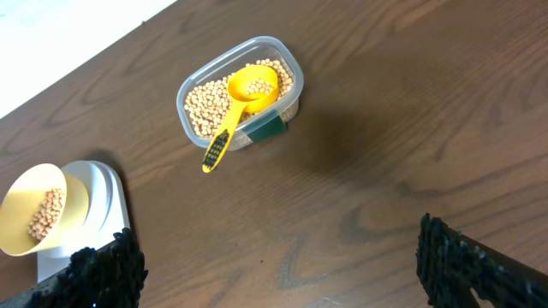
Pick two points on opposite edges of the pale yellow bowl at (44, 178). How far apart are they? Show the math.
Real size ≈ 11.7 cm
Opposite edges: (44, 163), (44, 249)
Size in pixels = 249 − 163 = 86 px
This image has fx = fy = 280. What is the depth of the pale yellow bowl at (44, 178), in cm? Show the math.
Distance from the camera = focal length × real size ÷ size in pixels = 280 × 11.7 ÷ 86 = 38.1 cm
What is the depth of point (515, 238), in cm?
26.7
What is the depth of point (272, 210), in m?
0.349
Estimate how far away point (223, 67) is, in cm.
37.2
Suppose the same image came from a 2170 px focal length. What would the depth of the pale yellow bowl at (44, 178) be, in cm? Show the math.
Distance from the camera = focal length × real size ÷ size in pixels = 2170 × 11.7 ÷ 86 = 295.2 cm
